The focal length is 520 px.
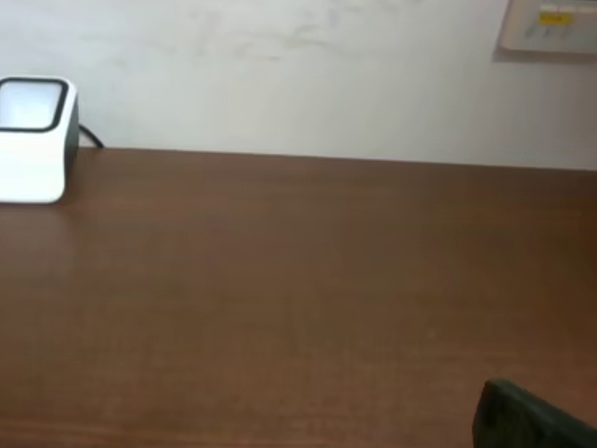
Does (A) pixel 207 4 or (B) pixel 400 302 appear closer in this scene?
(B) pixel 400 302

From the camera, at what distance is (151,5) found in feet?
1.730

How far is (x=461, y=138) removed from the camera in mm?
658

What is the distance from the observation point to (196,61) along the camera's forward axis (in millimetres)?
564

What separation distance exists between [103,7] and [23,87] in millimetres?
121

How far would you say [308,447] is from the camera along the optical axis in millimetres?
289

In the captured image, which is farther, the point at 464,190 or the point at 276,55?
the point at 464,190

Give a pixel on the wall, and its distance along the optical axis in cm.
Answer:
(275, 21), 55.4 cm

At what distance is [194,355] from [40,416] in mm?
98

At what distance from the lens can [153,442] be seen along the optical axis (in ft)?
0.896

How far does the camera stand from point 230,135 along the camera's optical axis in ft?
2.018

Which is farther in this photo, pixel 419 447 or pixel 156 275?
pixel 156 275

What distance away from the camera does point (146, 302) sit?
0.370m

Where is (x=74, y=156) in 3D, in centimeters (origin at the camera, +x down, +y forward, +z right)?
(-7.1, 51.8, -23.5)

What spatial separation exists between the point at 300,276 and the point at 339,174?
0.213m

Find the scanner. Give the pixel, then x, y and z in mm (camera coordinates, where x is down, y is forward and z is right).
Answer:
(23, 140), at (-76, 441, -250)

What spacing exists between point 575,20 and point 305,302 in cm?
43.6

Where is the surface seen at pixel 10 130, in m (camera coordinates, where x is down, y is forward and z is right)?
(-0.086, 0.446, -0.266)

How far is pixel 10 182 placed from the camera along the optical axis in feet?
1.469
